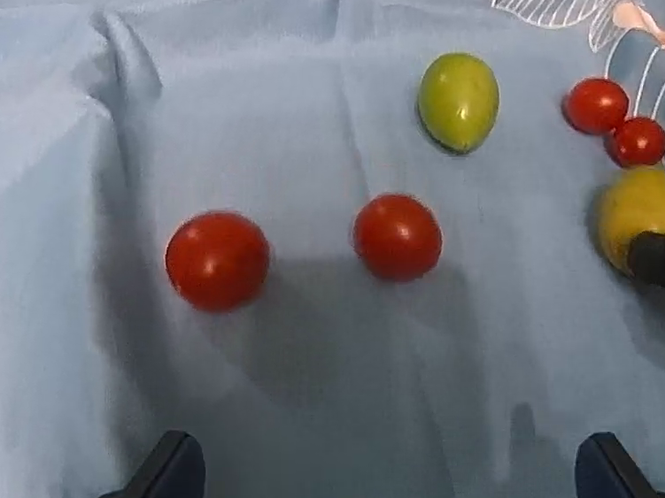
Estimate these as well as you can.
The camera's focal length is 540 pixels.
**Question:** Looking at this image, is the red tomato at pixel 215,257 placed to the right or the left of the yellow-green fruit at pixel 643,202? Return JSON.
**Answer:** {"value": "left"}

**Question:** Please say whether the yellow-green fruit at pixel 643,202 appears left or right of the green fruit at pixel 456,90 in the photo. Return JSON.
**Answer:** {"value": "right"}

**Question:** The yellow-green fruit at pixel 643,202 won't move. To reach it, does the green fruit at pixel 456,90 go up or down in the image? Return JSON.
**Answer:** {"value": "down"}

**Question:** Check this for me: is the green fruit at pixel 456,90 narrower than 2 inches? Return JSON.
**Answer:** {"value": true}

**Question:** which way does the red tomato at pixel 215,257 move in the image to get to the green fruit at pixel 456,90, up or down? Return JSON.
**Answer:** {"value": "up"}

